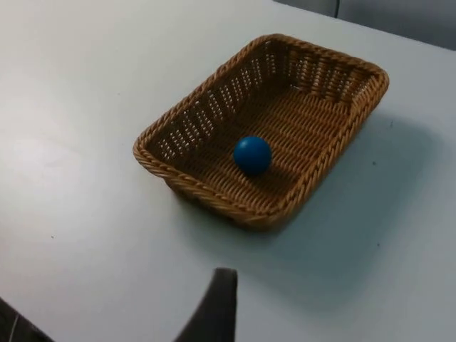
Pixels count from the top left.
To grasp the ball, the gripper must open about 4.5 cm.
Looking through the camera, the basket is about 42.3 cm away.
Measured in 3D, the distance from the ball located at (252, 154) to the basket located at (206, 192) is 8.4 cm.
